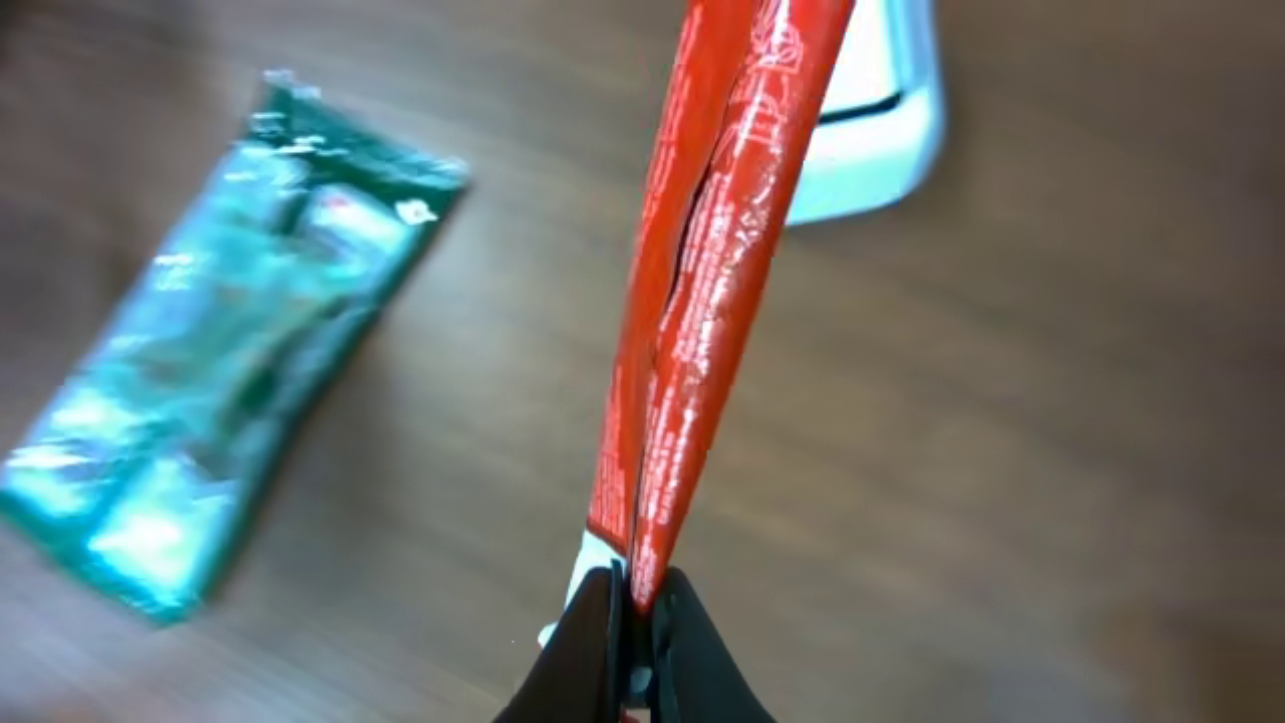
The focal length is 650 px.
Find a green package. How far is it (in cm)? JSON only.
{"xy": [141, 464], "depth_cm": 35.7}
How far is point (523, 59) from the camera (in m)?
0.398
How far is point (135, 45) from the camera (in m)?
0.424
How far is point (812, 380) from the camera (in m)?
0.348
